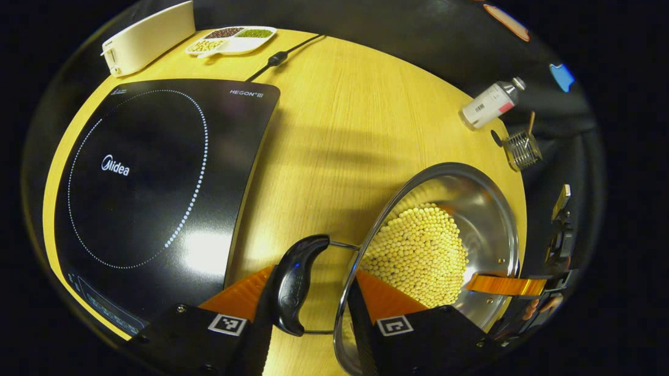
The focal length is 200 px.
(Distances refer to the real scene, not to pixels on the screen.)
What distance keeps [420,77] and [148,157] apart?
1.686 ft

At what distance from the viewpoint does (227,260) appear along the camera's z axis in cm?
11.4

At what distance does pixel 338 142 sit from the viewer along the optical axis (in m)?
0.230

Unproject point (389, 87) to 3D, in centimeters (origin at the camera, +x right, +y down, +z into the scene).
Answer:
(10.4, -20.5, 30.3)

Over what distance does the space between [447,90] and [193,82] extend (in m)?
0.523

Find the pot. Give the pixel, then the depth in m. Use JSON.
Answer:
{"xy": [442, 234], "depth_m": 0.223}

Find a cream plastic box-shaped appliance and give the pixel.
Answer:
(146, 37)

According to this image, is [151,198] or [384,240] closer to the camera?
[151,198]

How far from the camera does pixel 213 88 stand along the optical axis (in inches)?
5.63

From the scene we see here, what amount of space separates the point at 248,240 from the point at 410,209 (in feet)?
0.596

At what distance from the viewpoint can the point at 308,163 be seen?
209mm

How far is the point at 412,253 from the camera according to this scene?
20.2 cm

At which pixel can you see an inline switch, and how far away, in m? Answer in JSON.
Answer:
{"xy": [282, 57], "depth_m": 0.211}

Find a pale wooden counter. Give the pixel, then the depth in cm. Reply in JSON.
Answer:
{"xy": [344, 130], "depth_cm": 23.9}

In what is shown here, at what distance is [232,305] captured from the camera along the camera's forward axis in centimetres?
7.8

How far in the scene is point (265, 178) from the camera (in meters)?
0.189

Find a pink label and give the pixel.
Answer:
(506,105)

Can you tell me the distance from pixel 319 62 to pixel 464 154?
0.325 metres

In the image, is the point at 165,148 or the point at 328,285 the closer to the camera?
the point at 165,148

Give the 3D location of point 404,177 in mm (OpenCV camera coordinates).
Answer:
(92, -15, 244)

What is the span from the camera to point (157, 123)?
0.118m

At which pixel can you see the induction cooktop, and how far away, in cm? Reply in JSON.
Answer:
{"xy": [154, 179], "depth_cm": 10.8}

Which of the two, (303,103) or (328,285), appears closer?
(328,285)
